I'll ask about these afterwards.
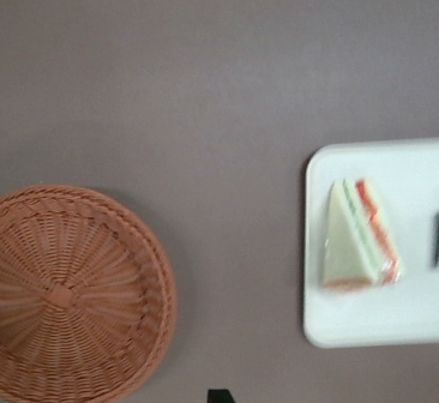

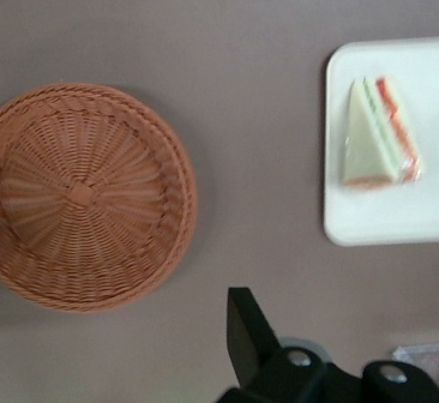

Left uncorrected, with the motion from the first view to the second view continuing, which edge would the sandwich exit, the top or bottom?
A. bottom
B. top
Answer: B.
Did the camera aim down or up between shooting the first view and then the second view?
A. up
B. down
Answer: B.
